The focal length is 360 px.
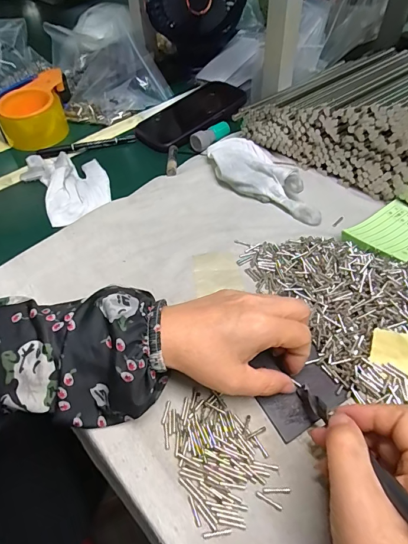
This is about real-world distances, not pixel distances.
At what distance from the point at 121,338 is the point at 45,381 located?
6.6cm

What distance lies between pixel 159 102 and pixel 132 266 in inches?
13.55

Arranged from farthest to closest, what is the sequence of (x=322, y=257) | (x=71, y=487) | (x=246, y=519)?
1. (x=71, y=487)
2. (x=322, y=257)
3. (x=246, y=519)

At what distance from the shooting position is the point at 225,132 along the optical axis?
1.664ft

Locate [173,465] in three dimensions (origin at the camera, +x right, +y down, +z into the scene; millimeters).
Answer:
(-21, 133, 249)

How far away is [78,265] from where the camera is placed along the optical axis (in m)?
0.373

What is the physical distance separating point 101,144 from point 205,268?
0.905 ft

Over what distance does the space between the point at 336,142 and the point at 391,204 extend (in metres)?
0.093

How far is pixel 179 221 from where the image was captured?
1.341 feet

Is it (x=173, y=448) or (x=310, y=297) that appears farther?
(x=310, y=297)

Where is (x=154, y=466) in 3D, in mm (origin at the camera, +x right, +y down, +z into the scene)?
(-34, 134, 249)

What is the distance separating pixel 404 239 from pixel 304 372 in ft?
0.596

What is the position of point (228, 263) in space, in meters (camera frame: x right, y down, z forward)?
(0.025, -0.008, 0.368)

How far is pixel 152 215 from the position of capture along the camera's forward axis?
1.353 feet

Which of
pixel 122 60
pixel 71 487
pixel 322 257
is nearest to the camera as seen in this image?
pixel 322 257

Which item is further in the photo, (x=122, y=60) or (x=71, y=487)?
(x=122, y=60)

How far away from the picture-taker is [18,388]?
0.250 meters

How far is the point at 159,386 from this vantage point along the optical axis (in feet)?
0.921

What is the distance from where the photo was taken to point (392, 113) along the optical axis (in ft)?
1.168

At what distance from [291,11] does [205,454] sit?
49.1 centimetres

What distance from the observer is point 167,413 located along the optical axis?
271mm

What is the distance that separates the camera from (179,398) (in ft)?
0.913
